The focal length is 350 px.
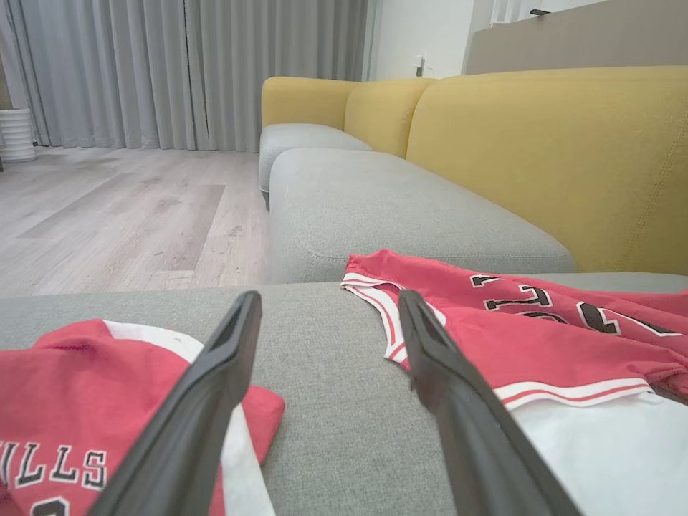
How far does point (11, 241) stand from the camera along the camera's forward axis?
4.049ft

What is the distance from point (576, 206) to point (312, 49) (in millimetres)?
3133

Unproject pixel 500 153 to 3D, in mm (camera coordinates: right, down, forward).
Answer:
(428, -287, 986)

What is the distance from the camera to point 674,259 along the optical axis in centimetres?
65.7

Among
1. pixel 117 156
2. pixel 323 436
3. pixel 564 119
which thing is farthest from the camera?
pixel 117 156

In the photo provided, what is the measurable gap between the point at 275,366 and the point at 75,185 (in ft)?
7.625

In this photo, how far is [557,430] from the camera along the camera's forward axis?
219mm

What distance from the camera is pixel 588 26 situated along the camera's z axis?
3.569 feet

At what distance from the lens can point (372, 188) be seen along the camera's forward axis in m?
0.844

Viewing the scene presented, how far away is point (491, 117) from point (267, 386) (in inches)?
41.52

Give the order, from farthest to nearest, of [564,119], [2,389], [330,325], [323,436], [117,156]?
[117,156] > [564,119] > [330,325] > [323,436] > [2,389]

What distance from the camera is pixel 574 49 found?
1138 millimetres

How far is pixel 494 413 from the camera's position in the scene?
0.226 ft

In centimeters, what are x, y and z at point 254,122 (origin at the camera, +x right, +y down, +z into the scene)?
(-85.2, -128.6, 333.1)

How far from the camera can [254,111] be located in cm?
329.2

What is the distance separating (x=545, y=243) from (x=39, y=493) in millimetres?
783

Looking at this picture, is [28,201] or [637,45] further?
[28,201]

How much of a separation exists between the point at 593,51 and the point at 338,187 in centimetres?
90.9

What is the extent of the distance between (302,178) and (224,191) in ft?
4.073

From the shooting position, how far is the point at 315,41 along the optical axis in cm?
318.4

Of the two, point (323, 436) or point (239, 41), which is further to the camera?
point (239, 41)

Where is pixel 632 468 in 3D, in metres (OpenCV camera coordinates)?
(0.169, 0.123, 0.198)

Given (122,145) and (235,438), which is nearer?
(235,438)
